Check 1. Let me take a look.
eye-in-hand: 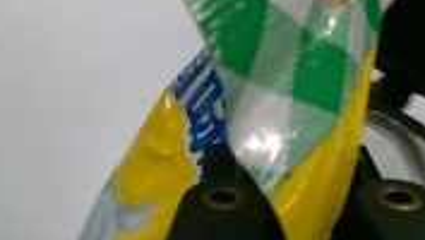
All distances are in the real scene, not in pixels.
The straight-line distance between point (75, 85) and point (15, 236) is 0.10m.
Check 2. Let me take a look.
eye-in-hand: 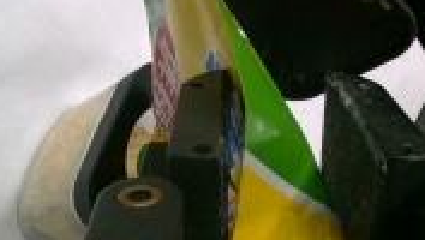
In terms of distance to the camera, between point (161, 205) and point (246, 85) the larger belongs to point (246, 85).
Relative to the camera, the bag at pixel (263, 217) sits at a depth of 0.10m.
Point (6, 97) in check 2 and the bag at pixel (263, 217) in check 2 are 0.19m apart.
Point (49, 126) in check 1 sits 0.29m from the camera.
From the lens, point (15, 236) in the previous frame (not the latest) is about 0.26m away.
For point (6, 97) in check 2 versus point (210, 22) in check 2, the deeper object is point (6, 97) in check 2.
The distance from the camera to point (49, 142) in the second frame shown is 0.26m.
